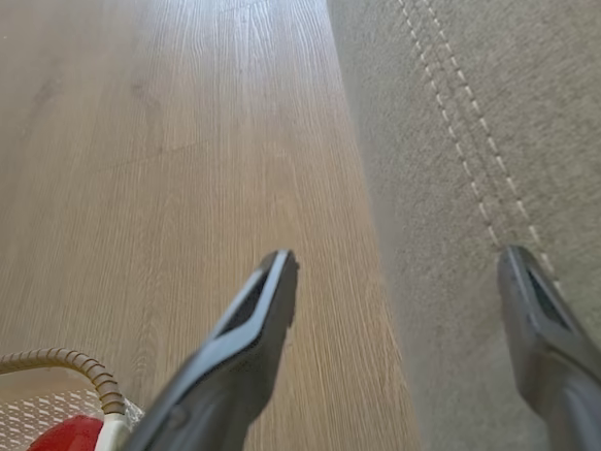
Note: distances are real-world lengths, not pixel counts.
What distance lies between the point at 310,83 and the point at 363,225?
25.9cm

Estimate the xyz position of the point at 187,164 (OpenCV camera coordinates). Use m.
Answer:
(-0.140, -0.077, 0.681)

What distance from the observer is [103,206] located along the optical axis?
68.4 centimetres

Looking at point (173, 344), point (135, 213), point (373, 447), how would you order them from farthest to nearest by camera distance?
point (135, 213), point (173, 344), point (373, 447)

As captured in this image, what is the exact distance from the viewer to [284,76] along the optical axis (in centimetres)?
72.7

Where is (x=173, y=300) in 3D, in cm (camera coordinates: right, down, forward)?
(-12.6, 7.6, 56.8)

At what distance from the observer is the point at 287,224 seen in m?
0.578

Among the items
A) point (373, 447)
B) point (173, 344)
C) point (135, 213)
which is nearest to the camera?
point (373, 447)

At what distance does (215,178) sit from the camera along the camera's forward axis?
652mm

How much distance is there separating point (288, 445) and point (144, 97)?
55.2 cm

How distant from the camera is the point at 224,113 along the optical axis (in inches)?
28.37

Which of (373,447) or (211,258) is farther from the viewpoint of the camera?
(211,258)

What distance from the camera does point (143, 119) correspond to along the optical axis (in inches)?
30.10

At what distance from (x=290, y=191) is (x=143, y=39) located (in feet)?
1.542

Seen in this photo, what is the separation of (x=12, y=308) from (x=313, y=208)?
1.145ft

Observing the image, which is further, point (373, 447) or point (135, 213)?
point (135, 213)

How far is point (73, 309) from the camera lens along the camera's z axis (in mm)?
605

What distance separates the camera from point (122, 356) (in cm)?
54.9

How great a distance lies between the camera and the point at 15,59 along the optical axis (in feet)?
3.209

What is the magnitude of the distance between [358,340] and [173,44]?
1.989ft

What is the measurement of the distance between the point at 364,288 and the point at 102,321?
0.276m

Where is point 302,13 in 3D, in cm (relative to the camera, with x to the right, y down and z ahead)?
(0.3, -33.6, 80.7)

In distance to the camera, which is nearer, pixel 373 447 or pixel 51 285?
pixel 373 447
